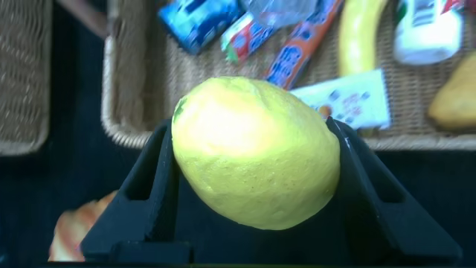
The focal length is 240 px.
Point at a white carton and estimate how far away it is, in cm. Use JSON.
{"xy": [349, 100], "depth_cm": 18.9}
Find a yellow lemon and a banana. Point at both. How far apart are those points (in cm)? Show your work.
Yellow lemon: pixel (256, 152), depth ≈ 8.3 cm
Banana: pixel (361, 33), depth ≈ 21.8 cm
Difference across the image ≈ 14.5 cm
Depth difference = 21.8 - 8.3 = 13.5 cm
Straight-line distance = √(difference across the image² + depth difference²) = √(14.5² + 13.5²) = 19.8 cm
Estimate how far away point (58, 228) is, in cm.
20.8
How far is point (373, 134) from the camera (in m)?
0.19
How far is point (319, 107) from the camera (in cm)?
19.8
